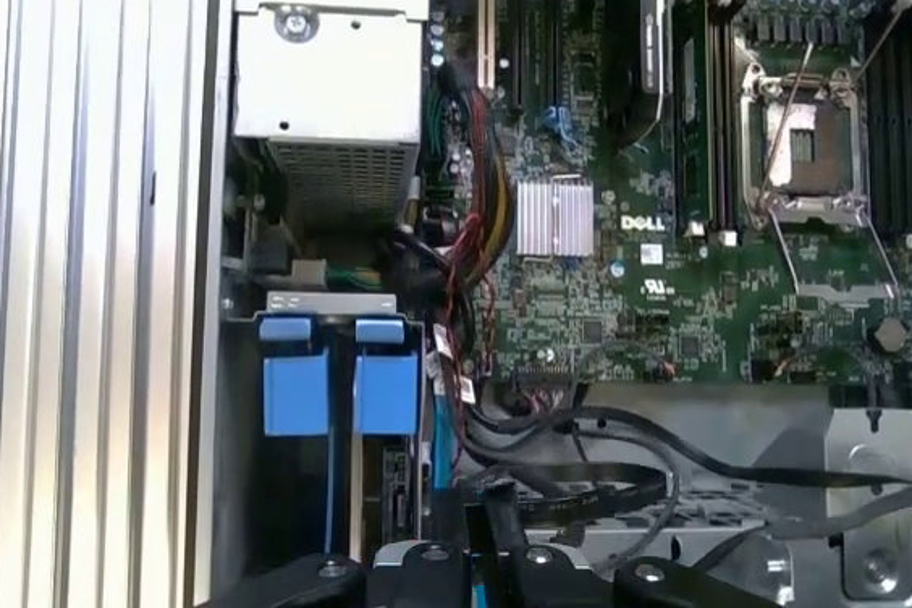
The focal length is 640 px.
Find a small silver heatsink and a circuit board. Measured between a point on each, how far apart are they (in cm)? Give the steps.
Small silver heatsink: pixel (555, 206), depth ≈ 36.3 cm
Circuit board: pixel (663, 303), depth ≈ 37.3 cm
Offset across the image ≈ 8.5 cm
Depth offset = 37.3 − 36.3 = 1.0 cm
Distance = √(offset across the image² + depth offset²) = √(8.5² + 1.0²) = 8.6 cm
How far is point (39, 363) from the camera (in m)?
0.343
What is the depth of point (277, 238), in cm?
24.0
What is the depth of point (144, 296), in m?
0.354
